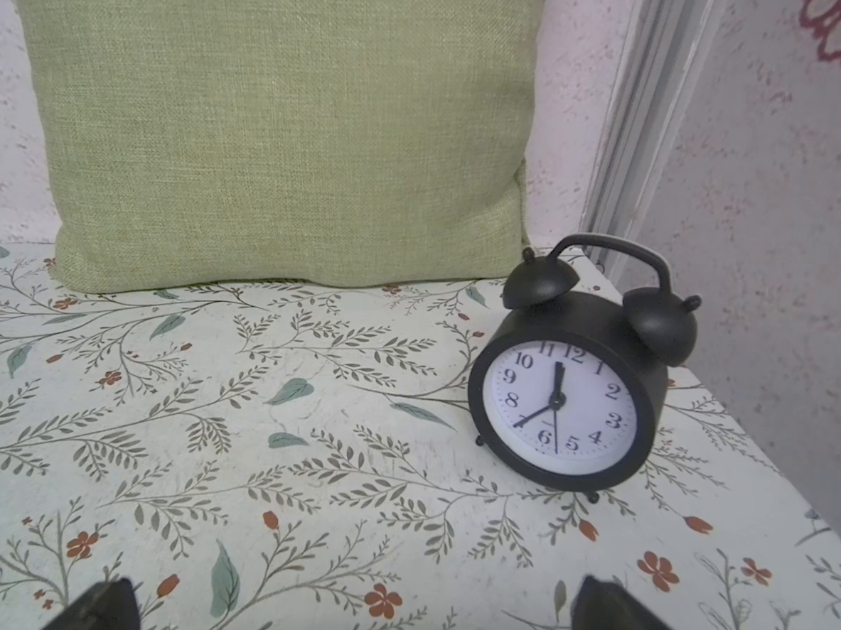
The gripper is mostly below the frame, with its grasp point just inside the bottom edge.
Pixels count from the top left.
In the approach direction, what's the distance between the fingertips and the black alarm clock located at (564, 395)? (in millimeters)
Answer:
132 mm.
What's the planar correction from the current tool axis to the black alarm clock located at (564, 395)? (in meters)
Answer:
0.099 m to the right / 0.037 m down.
